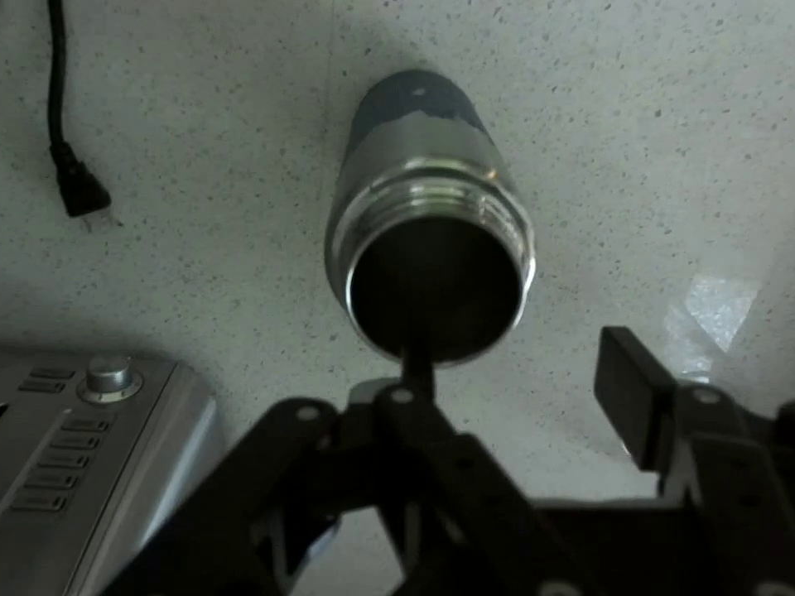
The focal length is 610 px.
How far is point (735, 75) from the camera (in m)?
0.35
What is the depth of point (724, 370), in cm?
46.0
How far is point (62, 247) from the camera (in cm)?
38.2
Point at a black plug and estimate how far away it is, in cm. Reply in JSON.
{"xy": [84, 195], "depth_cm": 34.7}
